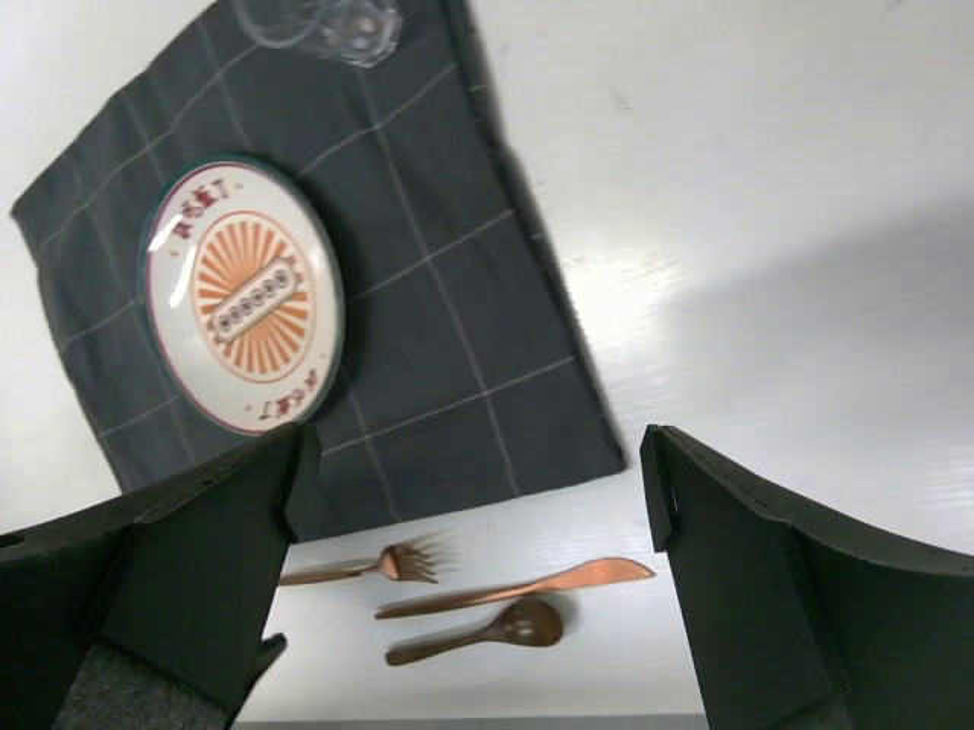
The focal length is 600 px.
if the hand moves 70 millimetres straight ahead, does it still fall short of the dark grey grid cloth seen at (x=461, y=406)
[A] Yes
[B] No
[A] Yes
From the tips of the fingers, how far forward along the approach axis is the slim copper utensil seen at (x=603, y=571)?
[A] 51 millimetres
[B] 143 millimetres
[C] 85 millimetres
[A] 51 millimetres
Is the gripper to the left of the dark grey grid cloth seen at (x=461, y=406) in the image?
[A] No
[B] Yes
[A] No
How far does the arm still need to advance before the fingertips are even with the spoon seen at (x=528, y=622)?
[A] 19 millimetres
[B] 30 millimetres
[B] 30 millimetres
Left/right offset of the slim copper utensil seen at (x=603, y=571) with respect to the end effector?
[A] right: 66 millimetres
[B] left: 66 millimetres
[A] right: 66 millimetres
Which way should the end effector shift to line up with the plate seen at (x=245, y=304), left or right?
[A] left
[B] right
[A] left
